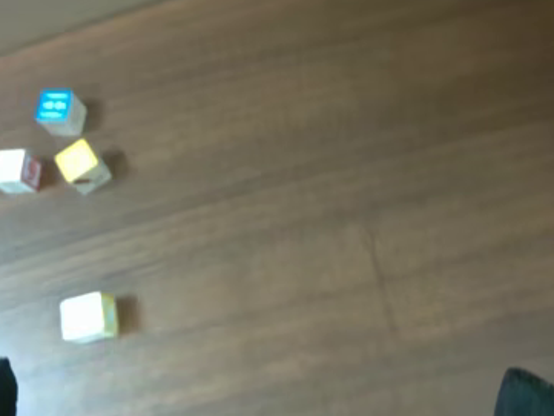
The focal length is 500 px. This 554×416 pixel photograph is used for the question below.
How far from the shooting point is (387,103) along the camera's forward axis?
434 millimetres

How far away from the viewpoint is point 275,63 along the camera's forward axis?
46.3 centimetres

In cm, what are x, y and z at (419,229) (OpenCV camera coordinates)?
(11.0, 1.7, 39.1)

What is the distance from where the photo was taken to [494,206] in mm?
390

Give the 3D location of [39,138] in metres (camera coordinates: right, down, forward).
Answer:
(-0.228, -0.066, 0.467)

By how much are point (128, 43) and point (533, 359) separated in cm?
44.8

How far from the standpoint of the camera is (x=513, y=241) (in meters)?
0.379

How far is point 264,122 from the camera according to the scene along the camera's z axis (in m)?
0.442

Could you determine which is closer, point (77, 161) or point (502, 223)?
point (502, 223)

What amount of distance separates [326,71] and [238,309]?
22.6 cm

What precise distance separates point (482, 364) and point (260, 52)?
32.3cm

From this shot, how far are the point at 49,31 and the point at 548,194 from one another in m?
0.489

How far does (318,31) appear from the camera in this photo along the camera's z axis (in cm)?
47.0

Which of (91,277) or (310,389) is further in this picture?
(91,277)

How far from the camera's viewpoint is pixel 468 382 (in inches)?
13.69

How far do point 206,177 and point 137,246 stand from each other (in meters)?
0.083

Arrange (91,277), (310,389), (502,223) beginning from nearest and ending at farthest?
(310,389)
(502,223)
(91,277)

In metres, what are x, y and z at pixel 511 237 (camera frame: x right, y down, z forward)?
(0.176, 0.022, 0.380)

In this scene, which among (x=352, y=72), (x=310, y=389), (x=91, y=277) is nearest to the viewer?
(x=310, y=389)

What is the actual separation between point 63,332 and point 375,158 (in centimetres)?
28.0

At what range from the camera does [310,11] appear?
479 millimetres

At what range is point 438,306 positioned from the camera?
1.209 feet
